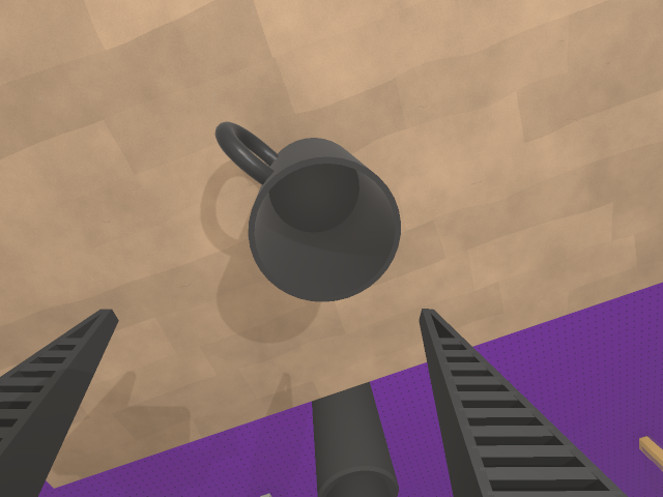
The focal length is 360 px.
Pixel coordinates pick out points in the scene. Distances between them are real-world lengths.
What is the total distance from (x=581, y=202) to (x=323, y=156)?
0.853 ft

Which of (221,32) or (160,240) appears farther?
(160,240)

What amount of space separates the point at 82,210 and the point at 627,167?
436 mm

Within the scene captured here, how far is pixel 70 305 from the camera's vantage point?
0.29 metres

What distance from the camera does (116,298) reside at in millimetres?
295

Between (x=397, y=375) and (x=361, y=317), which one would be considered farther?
(x=397, y=375)

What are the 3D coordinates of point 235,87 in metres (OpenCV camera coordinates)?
(-0.066, -0.111, 0.246)

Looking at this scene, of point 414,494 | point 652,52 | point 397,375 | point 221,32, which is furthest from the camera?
point 414,494

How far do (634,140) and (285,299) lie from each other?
1.038ft

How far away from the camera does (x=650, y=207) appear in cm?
31.3

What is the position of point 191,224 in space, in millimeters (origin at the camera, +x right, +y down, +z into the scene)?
(-110, -19, 278)

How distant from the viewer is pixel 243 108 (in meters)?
0.25

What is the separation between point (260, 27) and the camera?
0.23 meters

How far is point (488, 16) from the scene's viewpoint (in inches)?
9.64

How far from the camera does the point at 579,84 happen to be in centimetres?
26.8

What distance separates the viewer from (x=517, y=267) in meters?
0.32

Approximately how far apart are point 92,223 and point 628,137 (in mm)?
428
